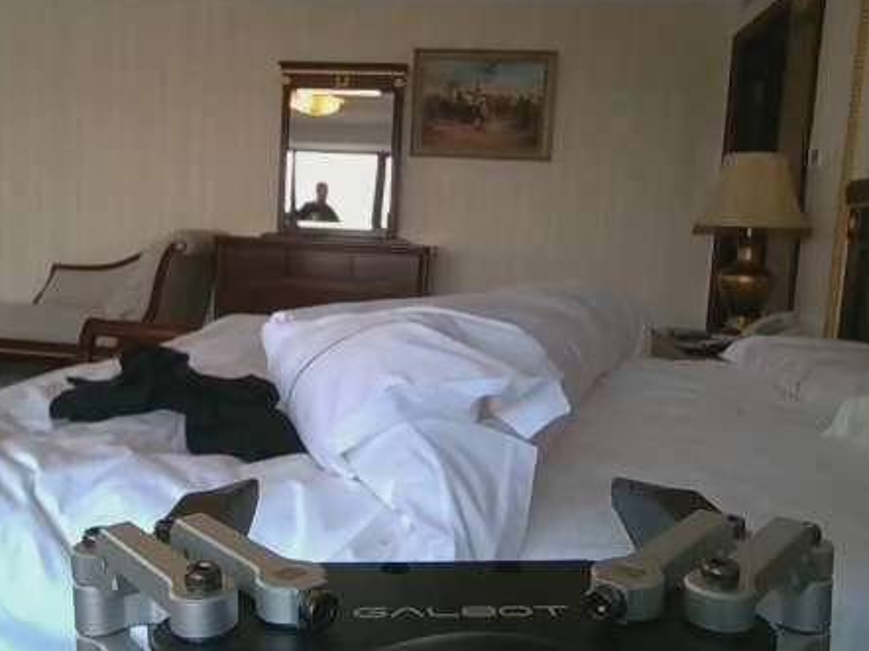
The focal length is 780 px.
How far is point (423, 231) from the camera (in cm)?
444.7
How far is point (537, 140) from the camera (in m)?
4.33
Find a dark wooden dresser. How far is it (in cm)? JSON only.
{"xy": [270, 272], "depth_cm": 409.7}
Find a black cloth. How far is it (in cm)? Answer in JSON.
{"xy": [236, 419], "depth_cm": 111.1}
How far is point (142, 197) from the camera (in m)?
4.61
